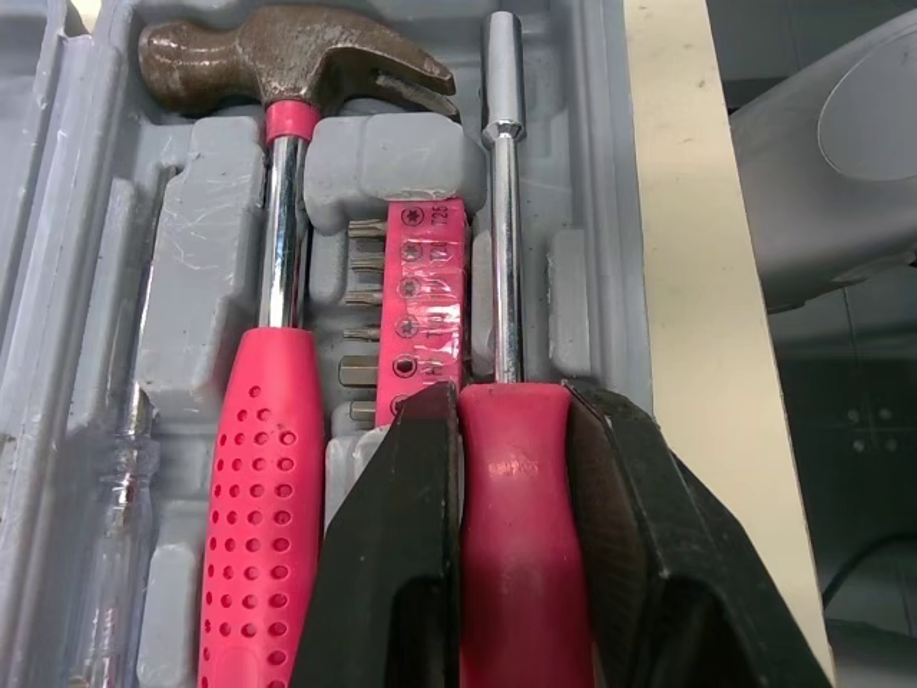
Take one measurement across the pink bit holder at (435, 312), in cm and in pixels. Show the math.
Real span ≈ 1.7 cm
Edges: (381, 309), (467, 314)
Span in pixels = √((467 - 381)² + (314 - 309)²) = 86 px
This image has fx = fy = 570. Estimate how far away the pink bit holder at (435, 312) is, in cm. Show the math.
Depth = focal length · real span / span in pixels = 570 · 1.7 / 86 = 11.3 cm
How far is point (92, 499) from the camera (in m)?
0.107
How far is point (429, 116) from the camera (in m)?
0.119
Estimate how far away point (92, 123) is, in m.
0.122
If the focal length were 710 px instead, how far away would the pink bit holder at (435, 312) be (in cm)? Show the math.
Depth = focal length · real span / span in pixels = 710 · 1.7 / 86 = 14.0 cm
